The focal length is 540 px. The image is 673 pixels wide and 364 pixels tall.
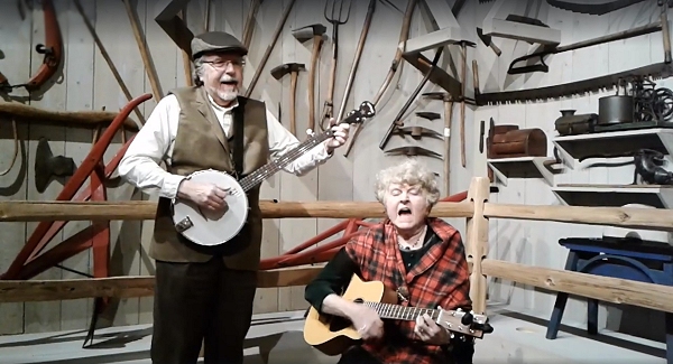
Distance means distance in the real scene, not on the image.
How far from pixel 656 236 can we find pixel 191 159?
2.53 metres

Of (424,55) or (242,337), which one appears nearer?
(242,337)

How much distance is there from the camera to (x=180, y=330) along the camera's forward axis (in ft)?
5.71

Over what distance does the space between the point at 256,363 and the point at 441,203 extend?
122 cm

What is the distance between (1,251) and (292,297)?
1.64 m

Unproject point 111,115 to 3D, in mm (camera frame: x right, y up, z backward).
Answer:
(-1203, 354, -2916)

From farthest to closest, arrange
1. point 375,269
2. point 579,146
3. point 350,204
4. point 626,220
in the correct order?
1. point 579,146
2. point 350,204
3. point 626,220
4. point 375,269

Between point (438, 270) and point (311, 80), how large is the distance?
83.0 inches

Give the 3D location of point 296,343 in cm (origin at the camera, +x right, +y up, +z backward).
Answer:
(-20, -82, -278)

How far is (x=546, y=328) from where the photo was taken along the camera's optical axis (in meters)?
3.20

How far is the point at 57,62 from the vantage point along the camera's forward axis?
2871mm

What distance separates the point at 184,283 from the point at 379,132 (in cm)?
227

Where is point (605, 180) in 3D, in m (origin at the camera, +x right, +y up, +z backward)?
(1.54, 0.01, -3.12)

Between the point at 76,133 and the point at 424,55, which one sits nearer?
the point at 76,133

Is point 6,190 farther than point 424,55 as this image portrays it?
No

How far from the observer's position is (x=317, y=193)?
3.56m

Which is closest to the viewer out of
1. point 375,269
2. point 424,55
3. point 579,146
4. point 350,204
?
point 375,269

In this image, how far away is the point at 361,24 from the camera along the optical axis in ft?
11.9

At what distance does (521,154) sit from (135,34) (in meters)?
2.42

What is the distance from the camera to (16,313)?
280 centimetres

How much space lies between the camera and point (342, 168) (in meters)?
3.63

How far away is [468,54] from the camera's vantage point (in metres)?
4.09

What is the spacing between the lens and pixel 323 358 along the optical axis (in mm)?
2514
